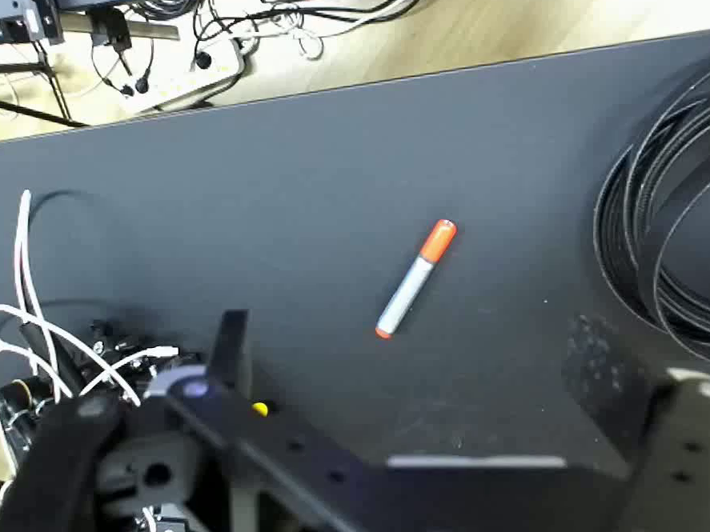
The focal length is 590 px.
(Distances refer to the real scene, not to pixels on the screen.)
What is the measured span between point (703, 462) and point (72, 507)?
93 millimetres

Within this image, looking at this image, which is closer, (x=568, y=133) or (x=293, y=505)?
(x=293, y=505)

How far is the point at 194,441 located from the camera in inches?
4.13

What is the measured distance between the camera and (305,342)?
0.62 metres

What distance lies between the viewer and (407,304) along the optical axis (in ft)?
1.84

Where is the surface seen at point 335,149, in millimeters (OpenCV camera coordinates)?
(-18, -107, 537)

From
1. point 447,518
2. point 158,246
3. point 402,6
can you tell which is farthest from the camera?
point 402,6

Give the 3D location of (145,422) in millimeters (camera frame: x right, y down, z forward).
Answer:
(-40, 30, 110)

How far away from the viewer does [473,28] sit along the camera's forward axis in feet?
3.83

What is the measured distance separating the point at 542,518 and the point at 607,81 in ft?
1.50

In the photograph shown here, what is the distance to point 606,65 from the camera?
1.543 ft

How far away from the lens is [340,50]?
4.046 ft

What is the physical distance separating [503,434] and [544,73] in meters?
0.35

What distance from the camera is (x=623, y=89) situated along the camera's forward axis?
0.47m

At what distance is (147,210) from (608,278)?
1.441ft

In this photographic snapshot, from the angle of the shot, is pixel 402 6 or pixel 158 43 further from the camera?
pixel 158 43

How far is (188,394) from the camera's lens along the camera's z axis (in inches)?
4.34

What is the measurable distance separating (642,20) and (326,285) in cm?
87.9

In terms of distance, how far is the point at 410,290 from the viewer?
0.55m

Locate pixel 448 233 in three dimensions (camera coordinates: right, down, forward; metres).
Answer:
(0.082, -0.029, 0.529)

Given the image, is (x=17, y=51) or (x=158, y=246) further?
(x=17, y=51)

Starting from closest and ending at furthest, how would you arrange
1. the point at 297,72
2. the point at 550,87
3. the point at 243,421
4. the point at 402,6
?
the point at 243,421 < the point at 550,87 < the point at 402,6 < the point at 297,72

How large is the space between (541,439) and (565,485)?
0.54m
